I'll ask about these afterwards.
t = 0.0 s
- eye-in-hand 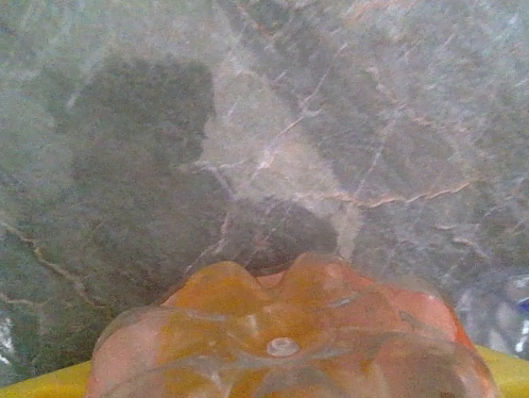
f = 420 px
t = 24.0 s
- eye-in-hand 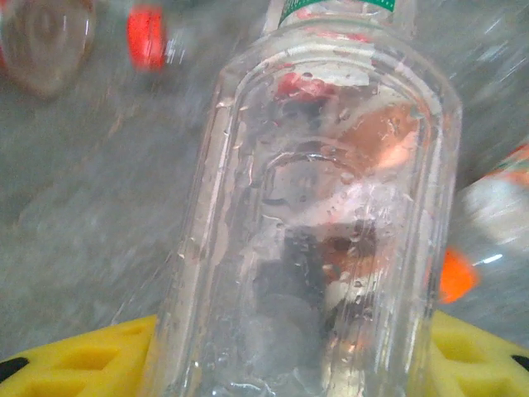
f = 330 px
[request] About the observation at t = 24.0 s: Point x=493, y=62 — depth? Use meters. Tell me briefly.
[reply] Point x=493, y=62 is at a depth of 0.267 m.
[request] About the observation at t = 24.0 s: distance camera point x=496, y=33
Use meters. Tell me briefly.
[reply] The distance between the lens and point x=496, y=33 is 0.276 m.
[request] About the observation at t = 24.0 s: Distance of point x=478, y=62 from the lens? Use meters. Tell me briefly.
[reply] Looking through the camera, point x=478, y=62 is about 0.265 m away.
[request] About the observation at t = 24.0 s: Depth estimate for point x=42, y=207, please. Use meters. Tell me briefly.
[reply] From where the picture was taken, point x=42, y=207 is about 0.179 m away.
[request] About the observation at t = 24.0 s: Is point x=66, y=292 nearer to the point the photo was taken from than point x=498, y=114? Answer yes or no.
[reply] Yes
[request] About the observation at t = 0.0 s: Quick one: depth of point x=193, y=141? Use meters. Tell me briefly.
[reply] The range from the camera to point x=193, y=141 is 0.090 m.
